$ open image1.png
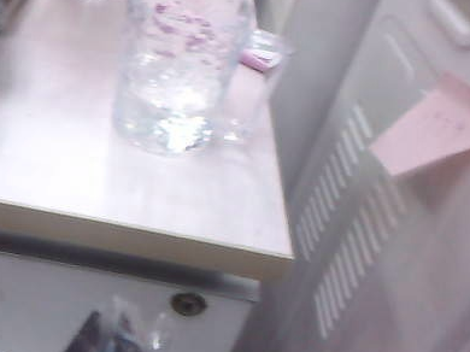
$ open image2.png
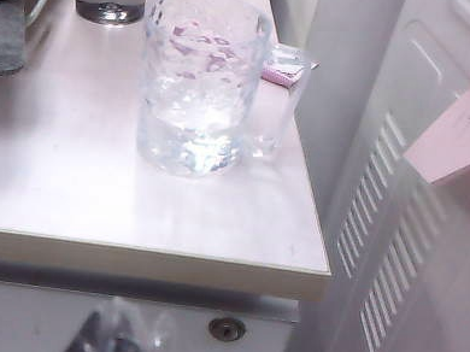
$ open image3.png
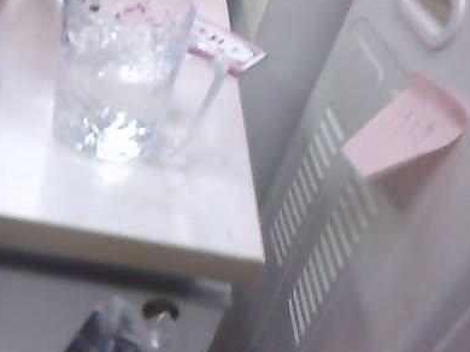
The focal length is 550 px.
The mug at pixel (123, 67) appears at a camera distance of 31 cm.
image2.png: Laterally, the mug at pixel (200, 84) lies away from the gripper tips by 3 cm right.
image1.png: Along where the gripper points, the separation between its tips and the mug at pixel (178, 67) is 23 cm.
